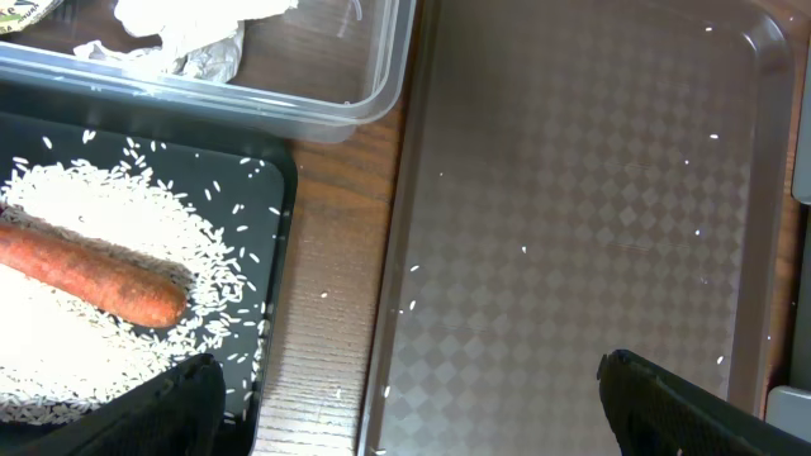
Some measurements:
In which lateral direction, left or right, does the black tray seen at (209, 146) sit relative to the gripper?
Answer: Left.
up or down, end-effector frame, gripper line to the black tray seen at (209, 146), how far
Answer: Up 0.9 cm.
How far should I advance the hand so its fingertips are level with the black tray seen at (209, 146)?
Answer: 17.0 cm.
